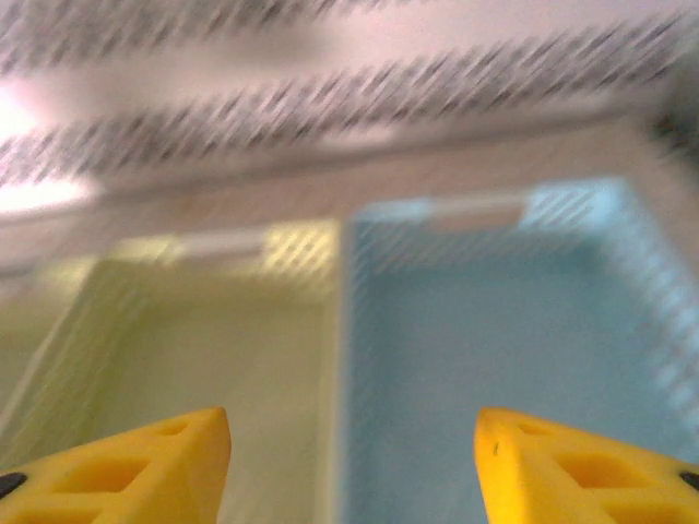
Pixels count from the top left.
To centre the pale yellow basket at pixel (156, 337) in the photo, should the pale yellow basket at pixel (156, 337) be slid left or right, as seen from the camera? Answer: right
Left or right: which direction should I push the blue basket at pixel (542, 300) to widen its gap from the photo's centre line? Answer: right
